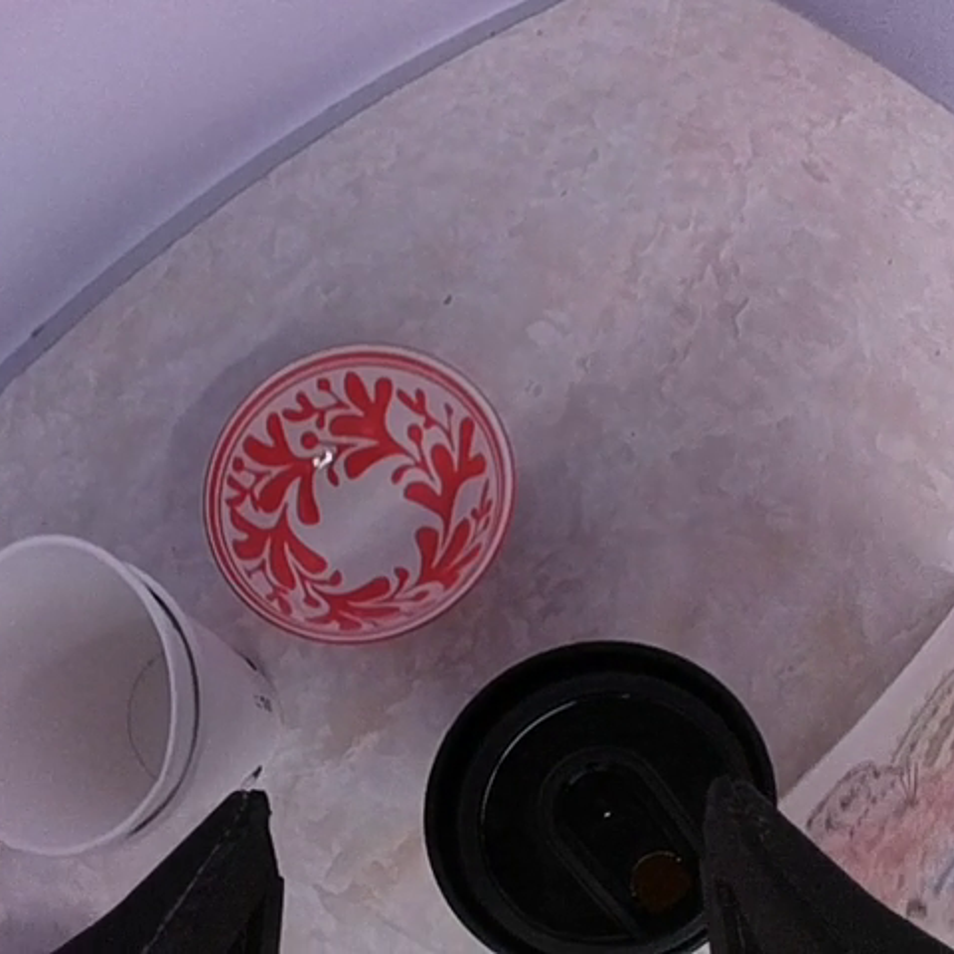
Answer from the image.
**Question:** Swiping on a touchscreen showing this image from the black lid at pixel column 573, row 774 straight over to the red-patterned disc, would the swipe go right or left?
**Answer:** left

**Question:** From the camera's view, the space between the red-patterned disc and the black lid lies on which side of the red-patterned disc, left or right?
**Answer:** right

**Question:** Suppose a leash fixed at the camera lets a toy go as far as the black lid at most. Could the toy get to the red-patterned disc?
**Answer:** no

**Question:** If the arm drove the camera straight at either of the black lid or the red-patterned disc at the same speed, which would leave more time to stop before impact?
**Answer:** the red-patterned disc

